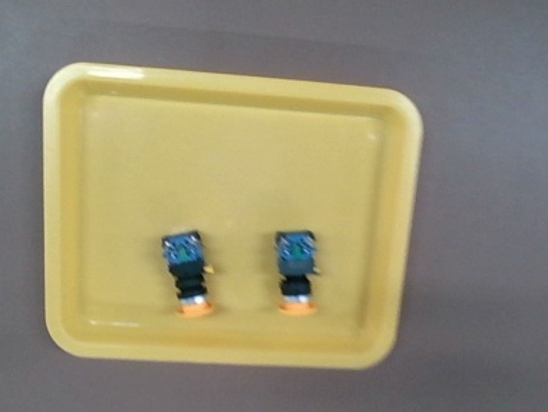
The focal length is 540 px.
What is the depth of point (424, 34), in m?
0.490
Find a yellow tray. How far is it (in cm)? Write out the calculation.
Pixel: (234, 124)
Opposite edges: (44, 207), (410, 229)
Size in the image = sqrt((410 - 44)^2 + (229 - 207)^2) = 367 px
Physical size ≈ 33.5 cm
Distance = focal length * physical size / size in the image = 540 * 33.5 / 367 = 49.3 cm
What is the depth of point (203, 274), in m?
0.523
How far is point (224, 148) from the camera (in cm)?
50.2
